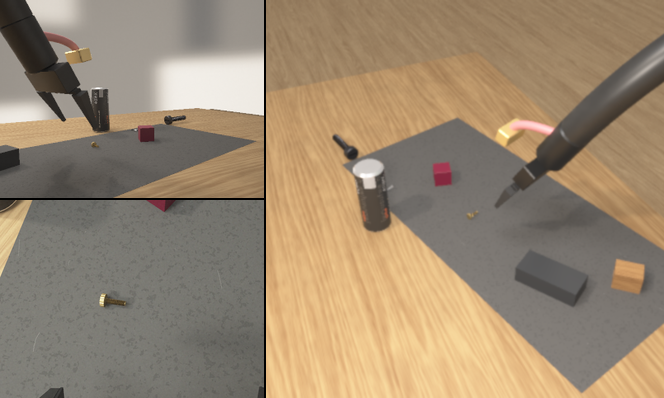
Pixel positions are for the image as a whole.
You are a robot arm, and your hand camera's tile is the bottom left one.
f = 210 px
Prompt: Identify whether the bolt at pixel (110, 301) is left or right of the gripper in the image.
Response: That's left.

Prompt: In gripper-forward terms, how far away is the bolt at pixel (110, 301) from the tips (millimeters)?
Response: Around 87 mm to go.

